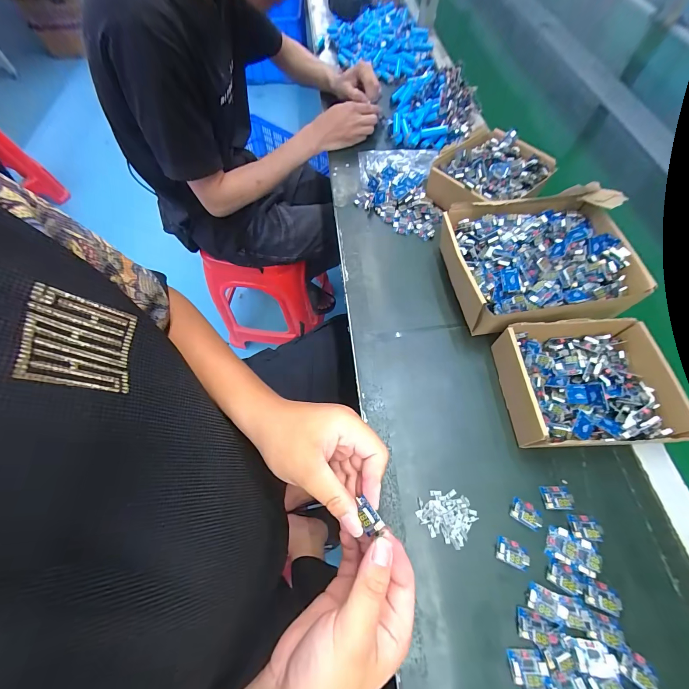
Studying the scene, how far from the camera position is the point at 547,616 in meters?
0.279

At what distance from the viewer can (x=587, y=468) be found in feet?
1.131

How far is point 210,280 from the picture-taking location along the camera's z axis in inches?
39.68

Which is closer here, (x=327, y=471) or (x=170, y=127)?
(x=327, y=471)

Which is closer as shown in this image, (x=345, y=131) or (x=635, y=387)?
(x=635, y=387)

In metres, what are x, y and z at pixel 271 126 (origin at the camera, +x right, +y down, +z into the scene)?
(-0.438, -1.309, 1.822)

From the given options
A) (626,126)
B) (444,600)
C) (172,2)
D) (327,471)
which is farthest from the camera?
(626,126)

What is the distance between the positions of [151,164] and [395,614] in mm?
789

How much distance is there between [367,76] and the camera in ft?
1.979

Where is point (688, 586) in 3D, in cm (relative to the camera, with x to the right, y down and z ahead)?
(33.5, 23.6, 29.5)

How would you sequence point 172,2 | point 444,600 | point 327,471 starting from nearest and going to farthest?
point 327,471, point 444,600, point 172,2

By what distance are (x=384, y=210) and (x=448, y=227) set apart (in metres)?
0.135

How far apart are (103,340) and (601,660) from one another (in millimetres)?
484

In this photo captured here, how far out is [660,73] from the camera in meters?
1.190

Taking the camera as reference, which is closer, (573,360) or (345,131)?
(573,360)

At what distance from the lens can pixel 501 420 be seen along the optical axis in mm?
373

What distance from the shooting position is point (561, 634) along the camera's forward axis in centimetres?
27.4

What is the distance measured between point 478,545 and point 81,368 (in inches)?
15.00

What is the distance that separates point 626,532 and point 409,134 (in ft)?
2.342

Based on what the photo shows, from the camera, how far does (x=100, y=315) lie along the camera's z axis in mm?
219

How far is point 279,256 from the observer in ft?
2.717

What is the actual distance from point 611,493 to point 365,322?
0.343 meters

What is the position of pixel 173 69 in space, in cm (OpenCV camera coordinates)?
(-26.3, -42.1, 46.5)
